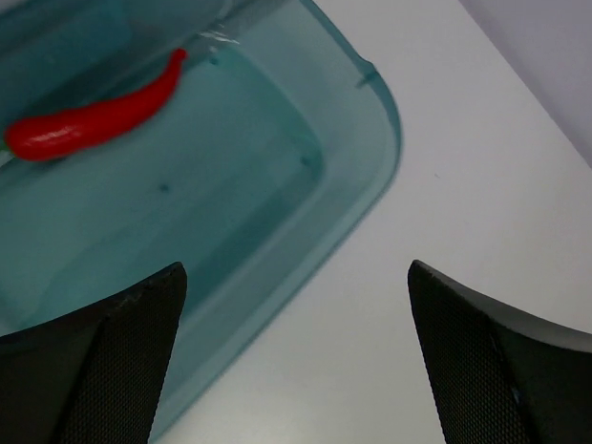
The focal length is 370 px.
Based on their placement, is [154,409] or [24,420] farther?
[154,409]

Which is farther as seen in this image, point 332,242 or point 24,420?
point 332,242

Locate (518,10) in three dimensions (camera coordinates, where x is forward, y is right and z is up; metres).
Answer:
(0.438, 0.265, 0.253)

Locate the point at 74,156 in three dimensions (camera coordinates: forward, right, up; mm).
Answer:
(295, -177, 53)

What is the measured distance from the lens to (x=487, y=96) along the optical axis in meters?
0.462

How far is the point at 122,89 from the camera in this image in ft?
1.028

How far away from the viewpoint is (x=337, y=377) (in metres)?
0.340

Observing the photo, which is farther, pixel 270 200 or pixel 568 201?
pixel 568 201

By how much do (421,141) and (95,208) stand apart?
1.093ft

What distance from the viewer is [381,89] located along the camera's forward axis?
406mm

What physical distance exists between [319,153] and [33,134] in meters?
0.233

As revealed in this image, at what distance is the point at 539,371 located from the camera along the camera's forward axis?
2.69 inches

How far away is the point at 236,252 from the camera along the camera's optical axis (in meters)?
0.325

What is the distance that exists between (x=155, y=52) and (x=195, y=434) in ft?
1.053

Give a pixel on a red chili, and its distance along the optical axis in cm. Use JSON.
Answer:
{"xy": [86, 123], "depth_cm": 27.5}

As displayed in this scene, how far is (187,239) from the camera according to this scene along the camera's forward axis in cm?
31.4

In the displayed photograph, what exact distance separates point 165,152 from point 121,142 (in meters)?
0.035

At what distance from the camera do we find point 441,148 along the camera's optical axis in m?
0.424
